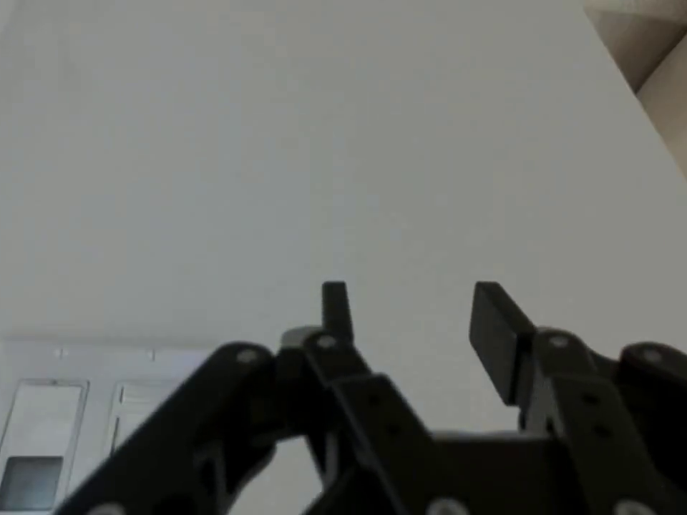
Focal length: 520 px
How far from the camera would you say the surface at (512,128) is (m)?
0.474 m.
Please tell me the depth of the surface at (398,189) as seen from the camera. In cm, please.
39.7 cm.
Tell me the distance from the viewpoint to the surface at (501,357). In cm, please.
14.7 cm.
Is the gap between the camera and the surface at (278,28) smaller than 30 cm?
No.
